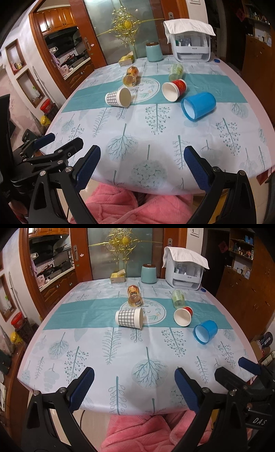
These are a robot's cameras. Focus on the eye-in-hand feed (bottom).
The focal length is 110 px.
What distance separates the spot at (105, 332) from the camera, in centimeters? The z-distance from the camera to the spot at (105, 332) is 37.6 cm.
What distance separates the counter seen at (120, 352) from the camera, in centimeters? The z-distance from the camera to the counter seen at (120, 352) is 32.0 cm.
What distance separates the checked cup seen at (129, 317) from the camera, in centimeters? The z-distance from the camera to the checked cup seen at (129, 317) is 34.7 cm.
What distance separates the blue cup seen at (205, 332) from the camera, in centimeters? The z-distance from the camera to the blue cup seen at (205, 332) is 31.8 cm.
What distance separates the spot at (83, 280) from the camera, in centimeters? The z-distance from the camera to the spot at (83, 280) is 83.0 cm.
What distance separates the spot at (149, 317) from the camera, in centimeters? The z-distance from the camera to the spot at (149, 317) is 43.5 cm.
